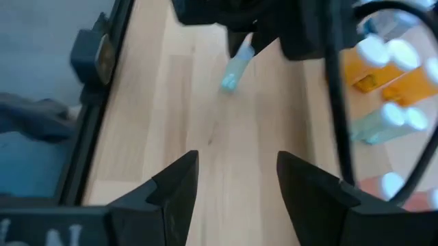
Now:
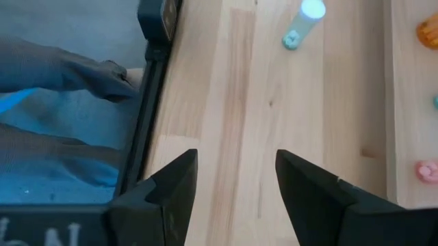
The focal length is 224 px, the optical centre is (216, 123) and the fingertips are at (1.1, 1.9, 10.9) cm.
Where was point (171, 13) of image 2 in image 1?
[108, 58]
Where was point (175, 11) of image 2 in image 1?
[113, 56]
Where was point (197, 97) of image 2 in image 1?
[136, 139]
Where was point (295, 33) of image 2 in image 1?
[233, 76]
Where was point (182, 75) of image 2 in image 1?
[120, 118]
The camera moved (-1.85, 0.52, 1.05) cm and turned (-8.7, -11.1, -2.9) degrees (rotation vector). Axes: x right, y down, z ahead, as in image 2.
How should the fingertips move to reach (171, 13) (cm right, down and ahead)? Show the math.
Match in image 1: (108, 58)
Lens distortion: small
With the camera's turn undone = (108, 58) rotated by (8.7, 11.1, 2.9) degrees = (157, 21)
Shift in x = 157 − 171 = -14 px
Pixels from centre = 157 − 216 = -59 px
Depth = (focal length × move right − pixels from centre × move ahead) ÷ shift = (224 × (-1.85) − (-59) × 1.05) ÷ (-14) = (-414.4 − (-61.95)) ÷ (-14) = -352.45 ÷ (-14) = 25.2 cm
Right of the camera ≈ -5.1 cm
Down from the camera ≈ -12.5 cm
Offset = (right, down, depth) − fingertips = (-5.1, -12.5, 25.2) − (1.1, 1.9, 10.9) = (-6.2, -14.4, 14.3) cm
Between the fingers? no
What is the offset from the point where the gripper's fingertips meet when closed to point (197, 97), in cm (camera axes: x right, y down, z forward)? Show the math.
Match in image 1: (136, 139)
Lens distortion: small
With the camera's turn undone = (136, 139) rotated by (8.7, 11.1, 2.9) degrees = (182, 102)
Shift in x = 182 − 197 = -15 px
Pixels from centre = 182 − 216 = -34 px
Depth = (focal length × move right − pixels from centre × move ahead) ÷ shift = (224 × (-1.85) − (-34) × 1.05) ÷ (-15) = (-414.4 − (-35.7)) ÷ (-15) = -378.7 ÷ (-15) = 25.2 cm
Right of the camera = (x − centre x) × depth ÷ focal length = (197 − 216) × 25.2 ÷ 224 = -2.1 cm
Down from the camera = (y − centre y) × depth ÷ focal length = (97 − 123) × 25.2 ÷ 224 = -2.9 cm
Offset = (right, down, depth) − fingertips = (-2.1, -2.9, 25.2) − (1.1, 1.9, 10.9) = (-3.2, -4.8, 14.3) cm
Between the fingers? no
